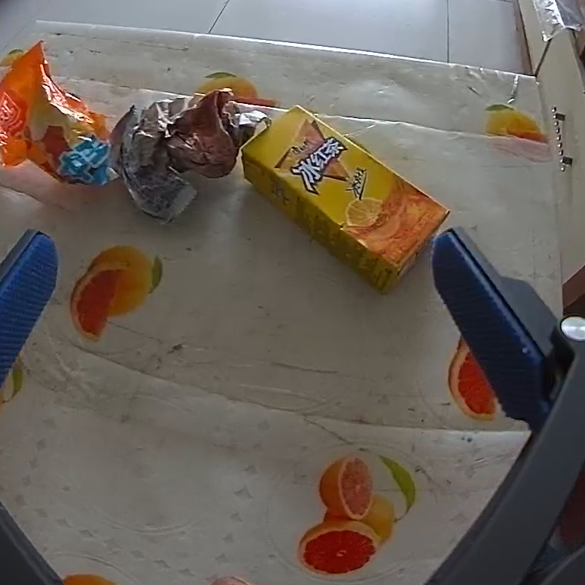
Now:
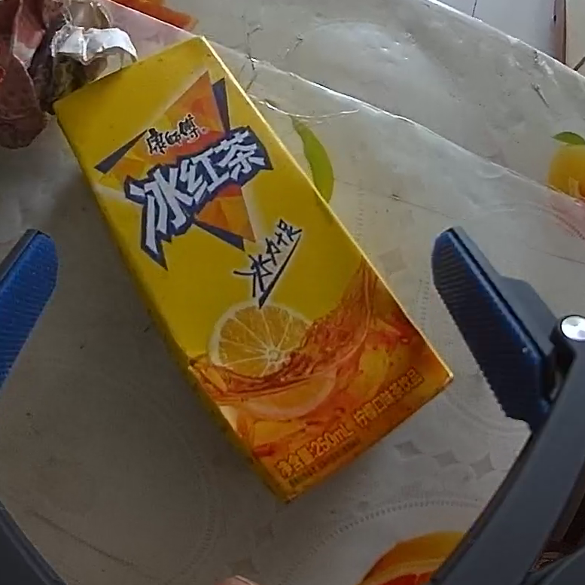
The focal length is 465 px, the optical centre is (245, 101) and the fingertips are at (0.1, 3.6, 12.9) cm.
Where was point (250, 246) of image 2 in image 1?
[348, 179]
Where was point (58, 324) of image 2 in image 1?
[264, 257]
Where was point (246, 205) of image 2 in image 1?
[341, 164]
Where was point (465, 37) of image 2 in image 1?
[424, 72]
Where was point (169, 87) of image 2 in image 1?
[292, 128]
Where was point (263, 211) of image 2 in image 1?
[349, 165]
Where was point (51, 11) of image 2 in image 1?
[229, 108]
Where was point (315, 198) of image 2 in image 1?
[370, 157]
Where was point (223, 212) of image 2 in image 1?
[333, 169]
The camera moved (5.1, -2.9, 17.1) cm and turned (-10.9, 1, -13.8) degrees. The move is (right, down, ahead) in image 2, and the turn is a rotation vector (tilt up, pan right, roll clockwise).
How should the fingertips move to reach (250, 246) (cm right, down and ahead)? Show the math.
Same point in image 1: (348, 179)
Lens distortion: small
With the camera's turn undone = (348, 179) rotated by (10.9, -1, 13.8) degrees = (327, 111)
Parallax in y = 111 - 246 = -135 px
Pixels from centre = 111 - 101 = 10 px
Depth = (focal length * move down - pixels from centre * move ahead) / parallax = (465 * (-2.9) - 10 * 17.1) / (-135) = (-1348.5 - 171) / (-135) = -1519.5 / (-135) = 11.3 cm
Right of the camera ~ 0.1 cm
Down from the camera ~ 3.7 cm
From the fingertips = (right, down, depth) - fingertips = (0.1, 3.7, 11.3) - (0.1, 3.6, 12.9) = (0.0, 0.1, -1.6) cm
Would closing now pinch that exact spot? yes
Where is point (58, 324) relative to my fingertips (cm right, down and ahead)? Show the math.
Same point in image 1: (264, 257)
Lens distortion: too large to triangulate
Depth by eye ~ 13.1 cm
Right of the camera ~ -6.2 cm
Down from the camera ~ 7.4 cm
From the fingertips = (right, down, depth) - fingertips = (-6.2, 7.4, 13.1) - (0.1, 3.6, 12.9) = (-6.3, 3.8, 0.2) cm
Would closing now pinch that exact spot? no
